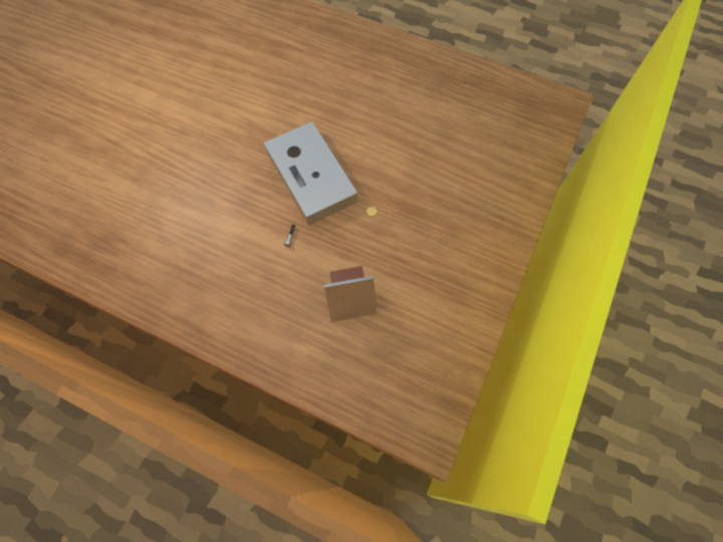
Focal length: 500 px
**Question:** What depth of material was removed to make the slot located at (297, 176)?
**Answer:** Around 2.7 centimetres.

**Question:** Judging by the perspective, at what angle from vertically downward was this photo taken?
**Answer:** Around 23°.

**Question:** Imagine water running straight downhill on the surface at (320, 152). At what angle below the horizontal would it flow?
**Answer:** Around 0°.

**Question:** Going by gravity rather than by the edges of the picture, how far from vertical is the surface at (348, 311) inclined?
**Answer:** Around 23°.

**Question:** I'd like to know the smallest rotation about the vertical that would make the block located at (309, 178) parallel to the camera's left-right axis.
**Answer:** Around 61°.

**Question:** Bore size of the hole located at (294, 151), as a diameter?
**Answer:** Around 2.9 centimetres.

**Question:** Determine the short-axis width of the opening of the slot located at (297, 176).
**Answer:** Around 1.4 centimetres.

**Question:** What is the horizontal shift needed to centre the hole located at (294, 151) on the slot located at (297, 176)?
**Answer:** Around 5.8 centimetres.

